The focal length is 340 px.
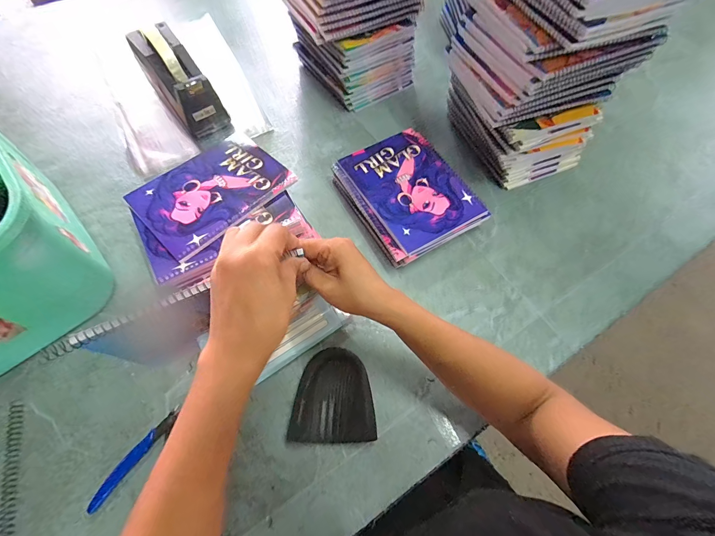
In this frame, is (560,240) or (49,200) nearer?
(49,200)

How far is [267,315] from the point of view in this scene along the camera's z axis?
239 mm

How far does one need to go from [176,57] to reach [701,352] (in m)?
2.208

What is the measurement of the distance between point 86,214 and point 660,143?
1.034 m

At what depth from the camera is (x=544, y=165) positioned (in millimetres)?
577

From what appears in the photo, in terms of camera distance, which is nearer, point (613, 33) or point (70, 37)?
point (613, 33)

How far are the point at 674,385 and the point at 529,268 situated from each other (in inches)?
62.39

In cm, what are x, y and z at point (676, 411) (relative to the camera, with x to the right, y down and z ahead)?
(141.3, 63.8, 148.9)

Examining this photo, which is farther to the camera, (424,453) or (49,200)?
(49,200)

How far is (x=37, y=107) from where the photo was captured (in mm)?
635

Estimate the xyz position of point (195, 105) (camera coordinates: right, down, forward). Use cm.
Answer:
(-27.5, -27.7, 57.0)

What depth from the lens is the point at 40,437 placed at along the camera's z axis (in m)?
0.397

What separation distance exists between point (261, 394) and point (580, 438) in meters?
0.334

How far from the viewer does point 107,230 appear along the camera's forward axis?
0.517 m

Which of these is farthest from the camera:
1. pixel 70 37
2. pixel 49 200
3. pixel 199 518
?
pixel 70 37

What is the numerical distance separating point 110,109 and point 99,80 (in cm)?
10.3

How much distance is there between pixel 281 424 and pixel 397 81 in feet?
2.113

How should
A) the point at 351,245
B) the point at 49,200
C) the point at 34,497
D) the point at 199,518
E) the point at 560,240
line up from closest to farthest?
the point at 199,518 < the point at 351,245 < the point at 34,497 < the point at 49,200 < the point at 560,240

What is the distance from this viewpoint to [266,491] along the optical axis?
0.380 meters

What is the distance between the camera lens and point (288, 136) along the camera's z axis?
622mm

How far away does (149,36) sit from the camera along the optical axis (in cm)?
55.5

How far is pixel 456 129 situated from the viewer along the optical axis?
2.057 feet

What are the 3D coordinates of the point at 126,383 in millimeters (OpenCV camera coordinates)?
(-291, 146, 422)
